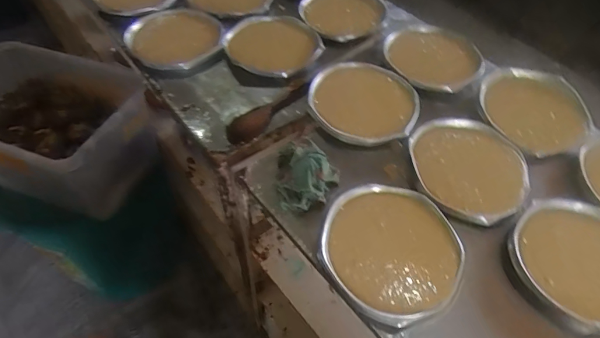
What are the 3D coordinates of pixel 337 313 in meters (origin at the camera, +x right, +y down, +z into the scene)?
(0.070, 0.268, 0.738)

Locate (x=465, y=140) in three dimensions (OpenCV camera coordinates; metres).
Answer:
(0.289, -0.049, 0.698)

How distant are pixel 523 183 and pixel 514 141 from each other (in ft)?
0.328

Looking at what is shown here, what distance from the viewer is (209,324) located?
4.435 feet

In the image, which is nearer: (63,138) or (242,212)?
(242,212)

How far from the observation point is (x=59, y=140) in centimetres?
96.4

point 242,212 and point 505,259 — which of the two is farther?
point 242,212

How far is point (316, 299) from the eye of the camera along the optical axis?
0.773 metres

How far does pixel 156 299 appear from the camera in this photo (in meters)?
1.377

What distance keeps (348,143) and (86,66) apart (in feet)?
2.309

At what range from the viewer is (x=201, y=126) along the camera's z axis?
73.9cm

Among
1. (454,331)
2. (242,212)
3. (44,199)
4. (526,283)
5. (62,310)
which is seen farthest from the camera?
(62,310)

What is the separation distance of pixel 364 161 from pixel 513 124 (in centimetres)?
29.3

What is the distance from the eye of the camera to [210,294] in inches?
54.89

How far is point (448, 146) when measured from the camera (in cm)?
69.2

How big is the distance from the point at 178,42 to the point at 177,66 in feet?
0.336

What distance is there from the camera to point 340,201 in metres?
0.607

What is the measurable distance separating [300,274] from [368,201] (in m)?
0.283

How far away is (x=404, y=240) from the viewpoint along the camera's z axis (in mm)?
560

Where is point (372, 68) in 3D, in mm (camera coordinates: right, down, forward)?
(144, -198, 790)

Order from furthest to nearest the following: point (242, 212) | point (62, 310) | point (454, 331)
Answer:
point (62, 310) → point (242, 212) → point (454, 331)

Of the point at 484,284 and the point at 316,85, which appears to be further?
the point at 316,85

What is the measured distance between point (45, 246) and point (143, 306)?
425mm
